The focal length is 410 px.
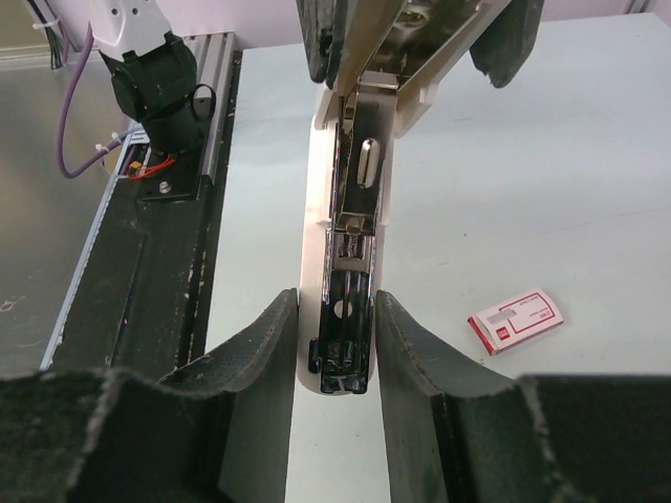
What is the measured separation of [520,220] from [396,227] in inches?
5.31

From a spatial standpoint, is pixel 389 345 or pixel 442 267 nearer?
pixel 389 345

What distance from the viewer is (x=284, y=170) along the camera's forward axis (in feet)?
1.69

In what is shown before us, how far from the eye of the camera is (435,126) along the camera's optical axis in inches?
21.52

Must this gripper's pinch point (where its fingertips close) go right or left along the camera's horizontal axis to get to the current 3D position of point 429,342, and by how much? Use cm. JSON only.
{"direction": "right", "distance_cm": 2.2}

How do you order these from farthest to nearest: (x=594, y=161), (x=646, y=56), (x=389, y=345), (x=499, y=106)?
(x=646, y=56), (x=499, y=106), (x=594, y=161), (x=389, y=345)

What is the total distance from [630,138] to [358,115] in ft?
1.76

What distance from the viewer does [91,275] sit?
0.43 meters

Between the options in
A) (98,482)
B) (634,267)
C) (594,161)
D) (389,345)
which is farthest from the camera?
(594,161)

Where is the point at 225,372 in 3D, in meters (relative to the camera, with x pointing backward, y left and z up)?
(-0.075, 0.021, -0.022)

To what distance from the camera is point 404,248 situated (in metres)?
0.43

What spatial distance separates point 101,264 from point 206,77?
0.35 meters

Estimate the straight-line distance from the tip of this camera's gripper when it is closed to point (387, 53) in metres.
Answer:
0.08

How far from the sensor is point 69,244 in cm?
45.9

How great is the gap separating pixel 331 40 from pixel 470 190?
1.388ft

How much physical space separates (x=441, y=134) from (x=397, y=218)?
158 mm

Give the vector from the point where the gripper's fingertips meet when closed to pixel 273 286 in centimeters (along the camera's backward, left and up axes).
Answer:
(-26.3, 6.6, -1.6)

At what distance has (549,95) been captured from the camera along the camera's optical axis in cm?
57.2

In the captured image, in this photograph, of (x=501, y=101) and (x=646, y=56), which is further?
(x=646, y=56)

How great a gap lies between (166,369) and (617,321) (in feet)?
1.34

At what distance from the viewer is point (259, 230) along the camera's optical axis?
0.46 m

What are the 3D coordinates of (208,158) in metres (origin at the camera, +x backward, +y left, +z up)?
(-0.522, 0.169, 0.122)

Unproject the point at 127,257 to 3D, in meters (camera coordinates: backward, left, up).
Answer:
(-0.441, 0.230, -0.004)

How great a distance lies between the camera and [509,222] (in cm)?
44.3

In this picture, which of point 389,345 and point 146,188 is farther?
point 146,188

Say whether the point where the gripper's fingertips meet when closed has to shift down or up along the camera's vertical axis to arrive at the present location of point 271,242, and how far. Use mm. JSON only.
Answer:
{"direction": "up", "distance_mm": 29}

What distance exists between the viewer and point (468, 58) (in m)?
0.64
